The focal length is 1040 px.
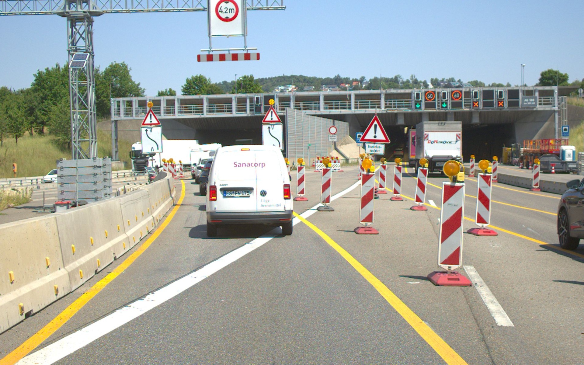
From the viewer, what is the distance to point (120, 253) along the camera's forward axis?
622 inches

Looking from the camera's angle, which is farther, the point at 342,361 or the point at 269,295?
the point at 269,295

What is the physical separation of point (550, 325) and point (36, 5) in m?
26.2

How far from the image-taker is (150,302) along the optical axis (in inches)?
446

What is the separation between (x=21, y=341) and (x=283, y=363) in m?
2.46

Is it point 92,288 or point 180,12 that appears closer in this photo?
point 92,288

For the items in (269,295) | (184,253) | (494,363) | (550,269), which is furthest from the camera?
(184,253)

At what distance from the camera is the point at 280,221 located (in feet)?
65.7

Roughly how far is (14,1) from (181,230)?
13.5 m

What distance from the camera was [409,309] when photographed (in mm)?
10838

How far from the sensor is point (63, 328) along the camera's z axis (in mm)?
9520

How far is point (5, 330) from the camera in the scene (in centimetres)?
904

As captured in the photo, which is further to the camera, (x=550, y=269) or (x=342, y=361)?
(x=550, y=269)

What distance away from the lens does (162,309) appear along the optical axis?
35.5ft

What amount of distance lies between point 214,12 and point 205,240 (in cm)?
1459

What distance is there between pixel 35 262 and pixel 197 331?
216 cm

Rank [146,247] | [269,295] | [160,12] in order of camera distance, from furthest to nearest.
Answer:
[160,12], [146,247], [269,295]

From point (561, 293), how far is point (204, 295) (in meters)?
4.23

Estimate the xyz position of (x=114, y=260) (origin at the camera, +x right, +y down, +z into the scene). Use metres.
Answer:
(-2.52, 1.16, 14.96)

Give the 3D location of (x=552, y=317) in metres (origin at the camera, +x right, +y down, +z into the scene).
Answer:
(2.62, 1.38, 10.40)

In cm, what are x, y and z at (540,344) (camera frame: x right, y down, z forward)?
(210, 138, 873)

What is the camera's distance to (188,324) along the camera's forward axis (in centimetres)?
984

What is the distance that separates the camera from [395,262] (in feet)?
51.5
